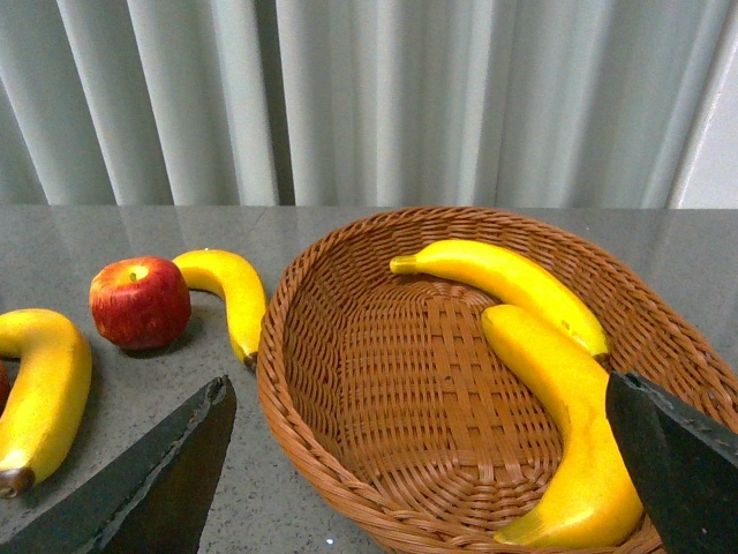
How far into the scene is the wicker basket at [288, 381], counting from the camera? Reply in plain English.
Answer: Measured from the camera, the wicker basket at [288, 381] is 25.0 cm away.
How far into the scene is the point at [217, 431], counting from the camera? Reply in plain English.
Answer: Measured from the camera, the point at [217, 431] is 8.9 cm away.
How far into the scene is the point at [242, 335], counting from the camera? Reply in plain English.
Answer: Measured from the camera, the point at [242, 335] is 32.9 cm away.
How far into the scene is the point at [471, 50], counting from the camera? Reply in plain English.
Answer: Measured from the camera, the point at [471, 50] is 55.5 cm away.
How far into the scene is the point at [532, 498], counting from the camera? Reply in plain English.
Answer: Measured from the camera, the point at [532, 498] is 23.7 cm away.
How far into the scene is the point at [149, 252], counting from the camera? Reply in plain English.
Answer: Measured from the camera, the point at [149, 252] is 51.8 cm away.
